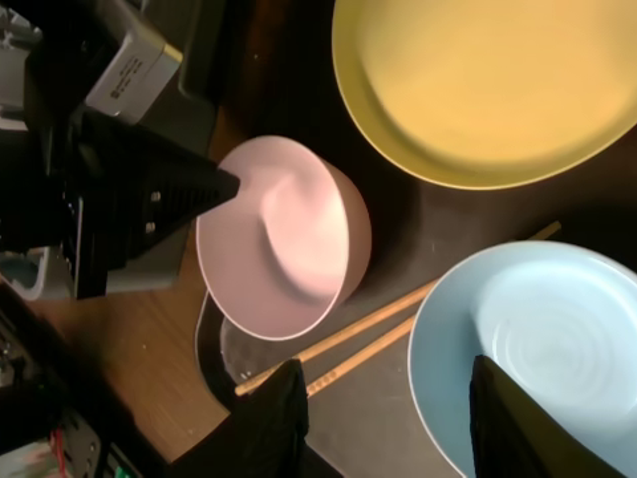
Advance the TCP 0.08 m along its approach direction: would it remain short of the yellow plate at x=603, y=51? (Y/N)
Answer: Y
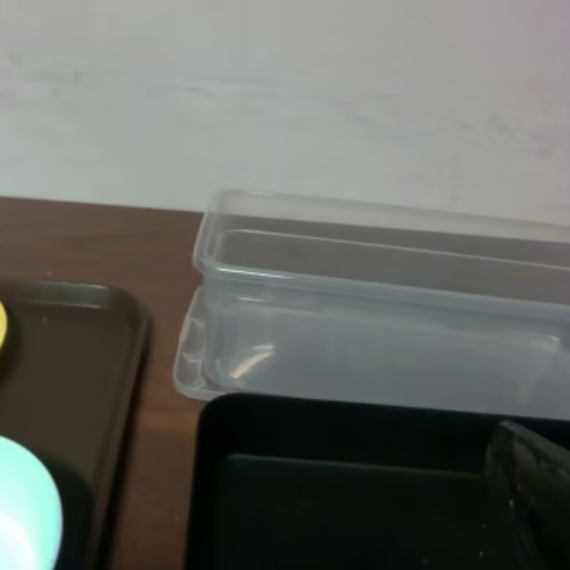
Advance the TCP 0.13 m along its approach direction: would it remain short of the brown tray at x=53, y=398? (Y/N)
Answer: Y
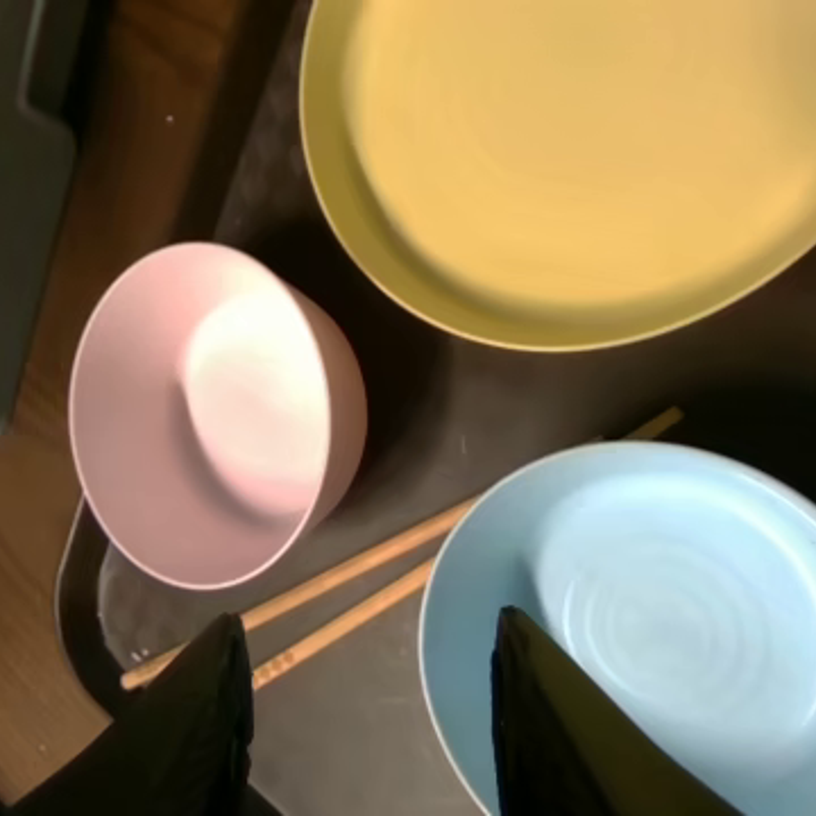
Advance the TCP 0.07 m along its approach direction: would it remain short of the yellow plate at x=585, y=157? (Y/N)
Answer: Y
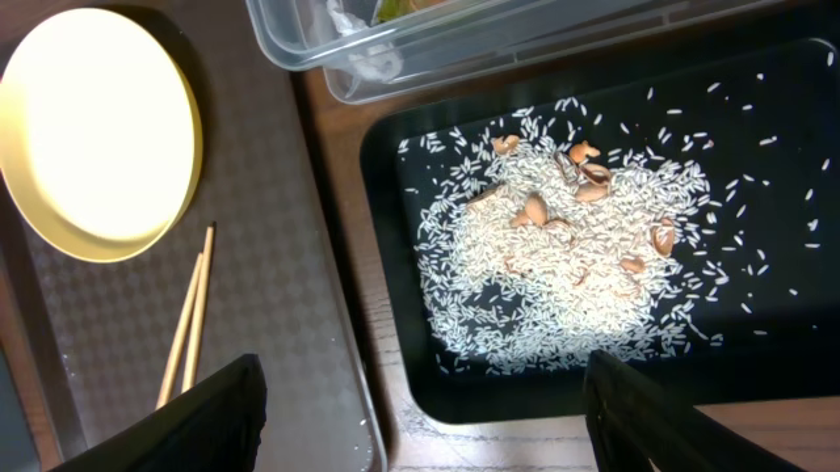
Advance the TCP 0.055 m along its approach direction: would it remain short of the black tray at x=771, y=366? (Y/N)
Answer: Y
